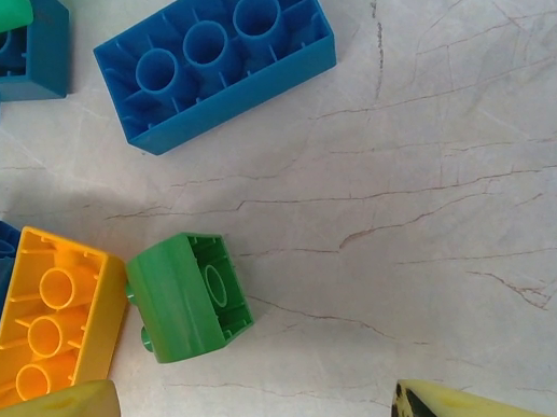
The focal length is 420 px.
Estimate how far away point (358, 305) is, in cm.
12.9
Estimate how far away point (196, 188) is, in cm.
14.2
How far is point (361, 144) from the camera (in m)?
0.13
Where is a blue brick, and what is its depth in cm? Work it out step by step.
Location: (202, 74)
Endpoints: (114, 103), (317, 1)
Span in the image = sqrt((317 - 114)^2 + (103 - 1)^2) = 227 px
Real span ≈ 6.4 cm
Depth = focal length * real span / span in the image = 420 * 6.4 / 227 = 11.8 cm
